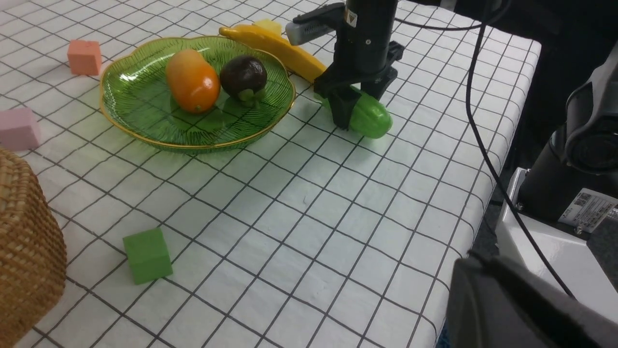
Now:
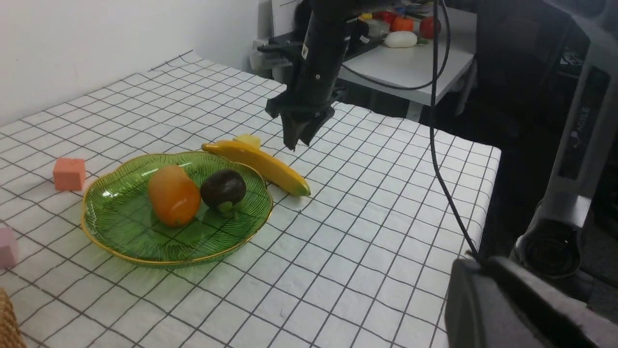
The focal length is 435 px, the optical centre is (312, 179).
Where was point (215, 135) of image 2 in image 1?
[233, 21]
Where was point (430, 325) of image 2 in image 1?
[453, 216]
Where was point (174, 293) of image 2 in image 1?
[198, 177]
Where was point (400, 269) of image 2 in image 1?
[426, 163]
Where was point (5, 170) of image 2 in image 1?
[19, 53]
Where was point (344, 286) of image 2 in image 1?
[368, 177]
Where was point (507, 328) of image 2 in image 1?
on the gripper
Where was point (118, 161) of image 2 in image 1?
[133, 46]
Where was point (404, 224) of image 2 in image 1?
[432, 118]
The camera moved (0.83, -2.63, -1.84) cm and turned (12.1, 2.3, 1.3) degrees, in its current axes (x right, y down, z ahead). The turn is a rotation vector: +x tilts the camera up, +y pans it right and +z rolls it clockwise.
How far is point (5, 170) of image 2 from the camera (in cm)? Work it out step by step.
Match in image 1: (19, 53)
Lens distortion: small
Corrected for the turn = (19, 53) rotated by (-12.1, -2.3, -1.3) degrees = (2, 153)
Shift in y = 153 - 170 = -17 px
Pixels from centre = 153 - 179 = -26 px
Depth = (focal length * move down - pixels from centre * move ahead) / shift = (435 * (-2.63) - (-26) * (-1.84)) / (-17) = (-1144.05 - 47.84) / (-17) = -1191.89 / (-17) = 70.1 cm
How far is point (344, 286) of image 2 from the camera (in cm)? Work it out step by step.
Match in image 1: (368, 177)
Lens distortion: small
Corrected for the turn = (368, 177) rotated by (-12.1, -2.3, -1.3) degrees = (352, 269)
Shift in y = 269 - 286 = -17 px
Pixels from centre = 269 - 179 = 90 px
Depth = (focal length * move down - pixels from centre * move ahead) / shift = (435 * (-2.63) - 90 * (-1.84)) / (-17) = (-1144.05 - (-165.6)) / (-17) = -978.45 / (-17) = 57.6 cm
